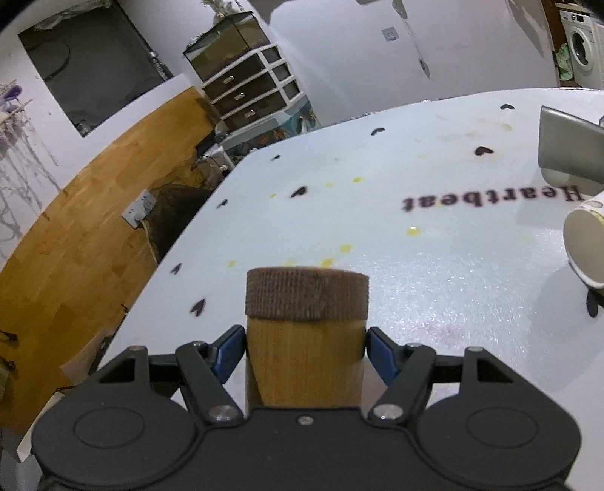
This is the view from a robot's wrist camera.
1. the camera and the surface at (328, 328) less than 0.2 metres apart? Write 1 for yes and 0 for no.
1
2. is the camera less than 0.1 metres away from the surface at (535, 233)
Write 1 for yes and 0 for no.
0
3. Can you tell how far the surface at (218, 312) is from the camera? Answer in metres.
0.333 metres
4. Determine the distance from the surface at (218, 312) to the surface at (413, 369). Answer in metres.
0.296 metres
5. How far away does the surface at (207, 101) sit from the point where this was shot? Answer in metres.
1.287 metres
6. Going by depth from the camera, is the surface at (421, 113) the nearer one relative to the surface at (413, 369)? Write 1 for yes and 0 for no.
0
